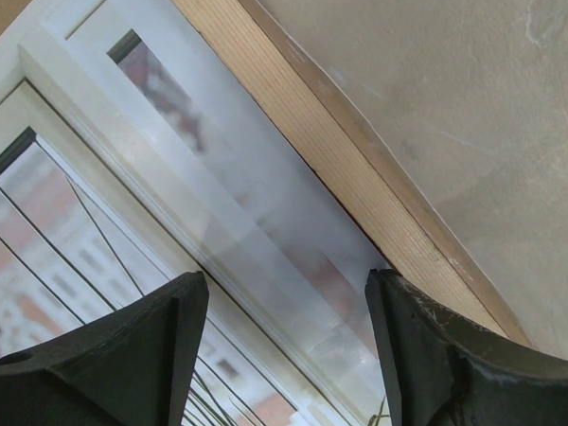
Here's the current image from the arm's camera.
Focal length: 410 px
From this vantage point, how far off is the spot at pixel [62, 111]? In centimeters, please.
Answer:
14.7 centimeters
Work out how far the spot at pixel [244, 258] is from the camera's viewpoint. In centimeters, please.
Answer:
15.4 centimeters
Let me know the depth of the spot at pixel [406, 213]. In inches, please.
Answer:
4.9 inches
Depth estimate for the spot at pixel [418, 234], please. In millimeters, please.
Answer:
127 millimeters
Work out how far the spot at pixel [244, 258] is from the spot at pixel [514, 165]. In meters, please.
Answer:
0.102 meters
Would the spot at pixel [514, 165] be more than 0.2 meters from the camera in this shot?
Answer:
nope
